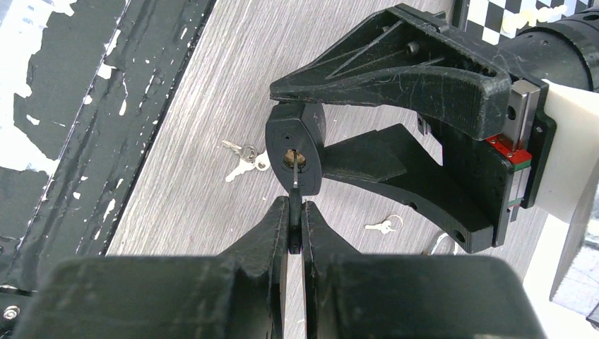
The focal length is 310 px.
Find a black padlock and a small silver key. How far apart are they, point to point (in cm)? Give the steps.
Black padlock: at (296, 123), depth ≈ 16.0 cm
Small silver key: at (246, 151), depth ≈ 33.3 cm
Offset in the image plane ≈ 5.8 cm
Depth offset = 33.3 - 16.0 = 17.3 cm
Total distance = √(offset in the image plane² + depth offset²) = √(5.8² + 17.3²) = 18.2 cm
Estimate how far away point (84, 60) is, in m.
0.261
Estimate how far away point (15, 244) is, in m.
0.258
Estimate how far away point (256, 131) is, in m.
0.336
